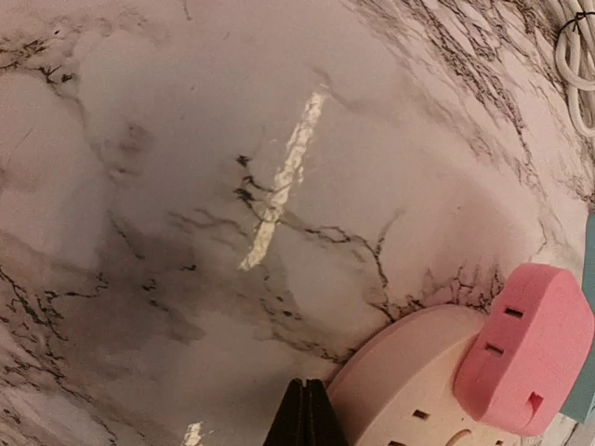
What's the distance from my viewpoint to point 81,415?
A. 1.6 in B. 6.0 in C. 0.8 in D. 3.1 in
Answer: D
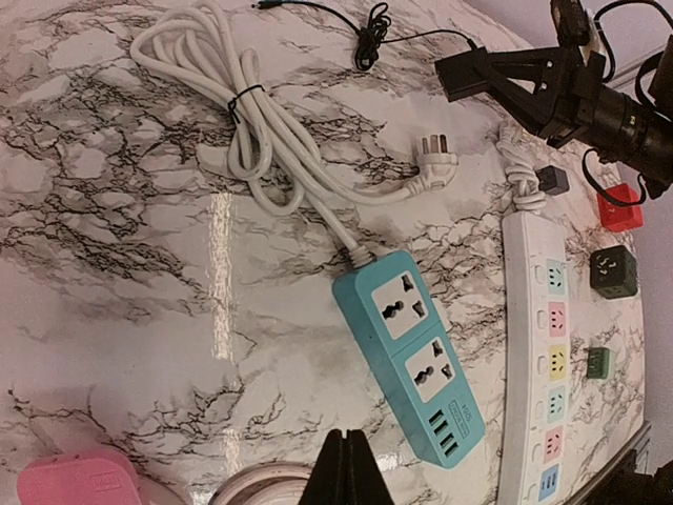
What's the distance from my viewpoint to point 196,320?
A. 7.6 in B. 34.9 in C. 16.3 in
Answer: A
